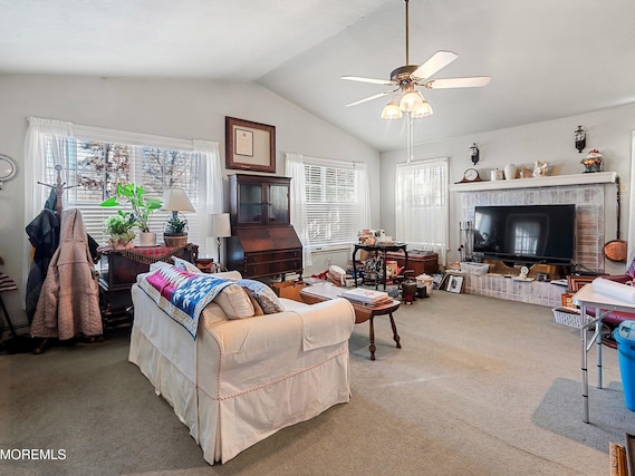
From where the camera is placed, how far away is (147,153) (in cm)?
410

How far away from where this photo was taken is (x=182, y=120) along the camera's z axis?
169 inches

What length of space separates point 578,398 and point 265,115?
4.74m

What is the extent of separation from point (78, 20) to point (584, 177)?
17.9 ft

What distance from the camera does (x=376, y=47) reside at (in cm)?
381

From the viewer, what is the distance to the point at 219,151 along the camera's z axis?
182 inches

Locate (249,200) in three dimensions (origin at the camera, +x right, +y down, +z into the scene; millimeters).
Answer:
(-923, -512, 4623)

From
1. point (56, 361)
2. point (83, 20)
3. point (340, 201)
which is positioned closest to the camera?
point (83, 20)

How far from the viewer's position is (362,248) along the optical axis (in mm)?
5363

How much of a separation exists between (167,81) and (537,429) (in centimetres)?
483

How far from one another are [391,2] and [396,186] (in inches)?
148

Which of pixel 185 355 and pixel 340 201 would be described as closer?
pixel 185 355

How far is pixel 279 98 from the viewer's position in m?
5.28

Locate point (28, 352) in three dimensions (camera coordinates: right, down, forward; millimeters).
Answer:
(-2613, 1039, 3060)

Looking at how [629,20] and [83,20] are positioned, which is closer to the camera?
[83,20]

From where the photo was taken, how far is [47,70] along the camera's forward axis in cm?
324

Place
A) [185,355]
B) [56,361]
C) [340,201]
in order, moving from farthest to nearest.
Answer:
[340,201]
[56,361]
[185,355]

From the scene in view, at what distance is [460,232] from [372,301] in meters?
3.48

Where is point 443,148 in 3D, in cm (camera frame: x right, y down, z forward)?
(216, -153, 592)

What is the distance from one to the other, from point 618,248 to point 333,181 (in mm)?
4044

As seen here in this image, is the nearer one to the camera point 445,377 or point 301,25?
point 445,377

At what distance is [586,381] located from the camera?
2014 mm

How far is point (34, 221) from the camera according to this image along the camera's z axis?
306cm
